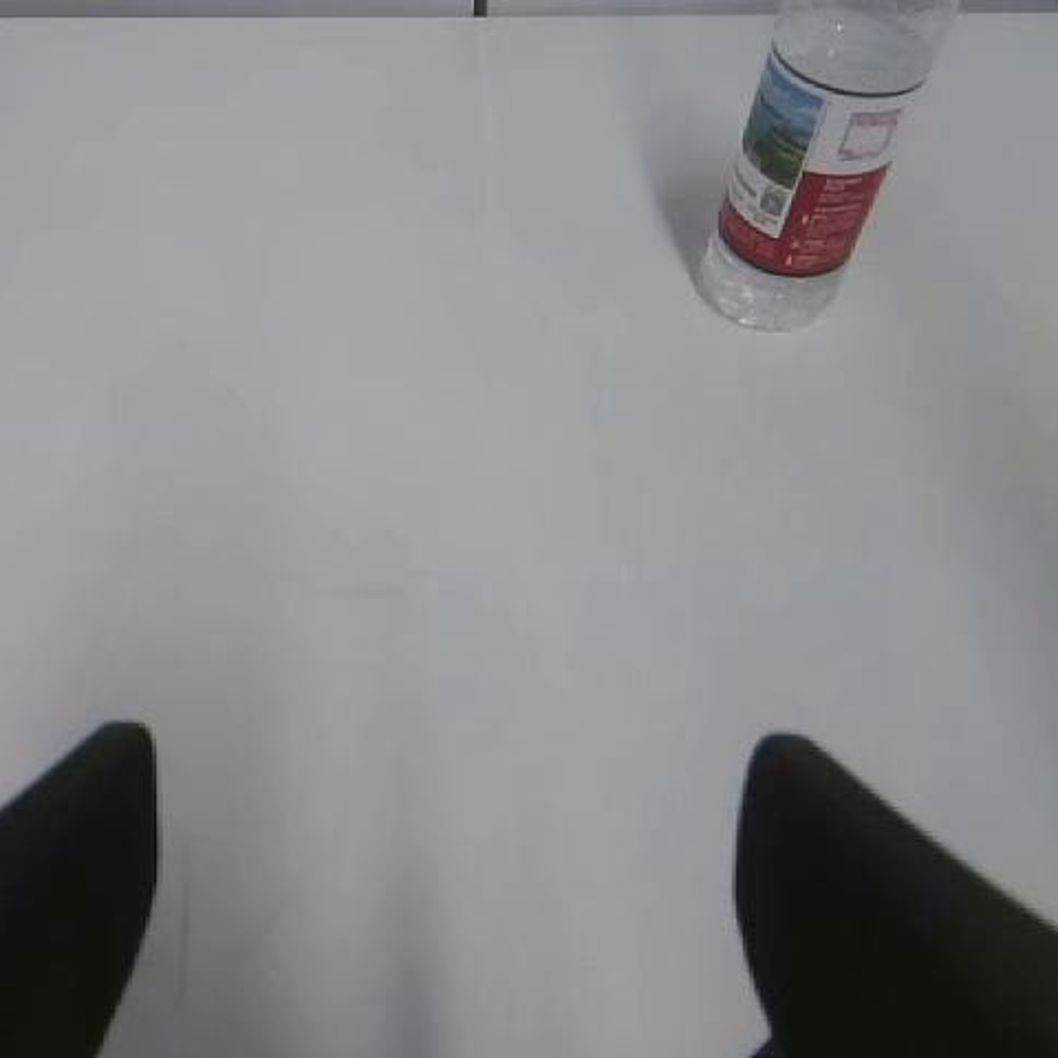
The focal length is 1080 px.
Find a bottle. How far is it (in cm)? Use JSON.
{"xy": [847, 65], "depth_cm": 40.0}
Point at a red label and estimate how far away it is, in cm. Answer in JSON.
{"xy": [827, 210], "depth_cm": 44.0}
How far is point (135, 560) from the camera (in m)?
0.402
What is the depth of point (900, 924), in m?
0.084
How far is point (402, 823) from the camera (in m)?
0.342
